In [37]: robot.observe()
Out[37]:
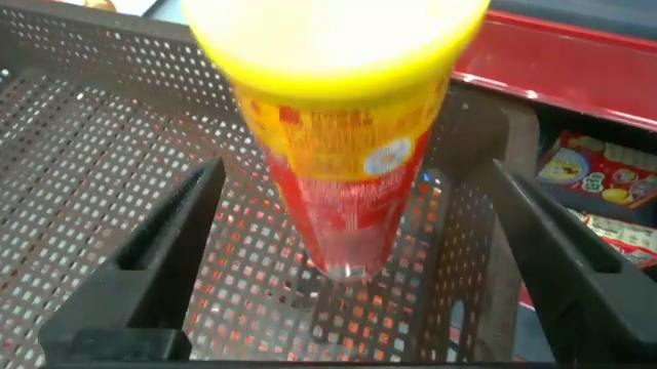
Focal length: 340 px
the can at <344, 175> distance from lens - 9.4 cm
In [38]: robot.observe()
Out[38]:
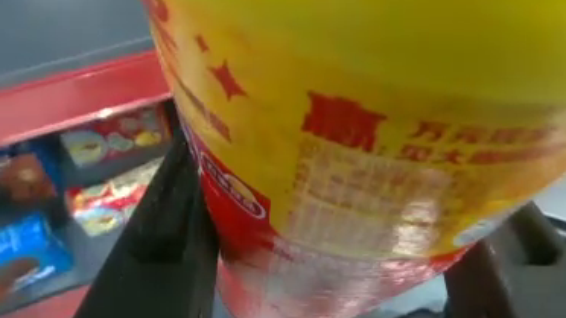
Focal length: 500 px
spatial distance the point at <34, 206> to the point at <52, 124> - 36.4 cm
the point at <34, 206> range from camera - 66.3 cm
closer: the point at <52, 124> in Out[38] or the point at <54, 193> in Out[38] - the point at <52, 124> in Out[38]
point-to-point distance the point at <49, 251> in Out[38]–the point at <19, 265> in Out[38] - 3.6 cm
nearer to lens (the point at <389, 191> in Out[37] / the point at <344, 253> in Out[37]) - the point at <389, 191> in Out[37]
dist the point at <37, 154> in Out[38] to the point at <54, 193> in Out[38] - 6.2 cm
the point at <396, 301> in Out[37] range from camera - 24.9 cm
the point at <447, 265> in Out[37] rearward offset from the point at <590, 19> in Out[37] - 6.4 cm
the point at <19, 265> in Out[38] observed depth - 59.3 cm
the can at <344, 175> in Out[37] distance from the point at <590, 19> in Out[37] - 17.4 cm
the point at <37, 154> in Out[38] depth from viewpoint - 63.4 cm
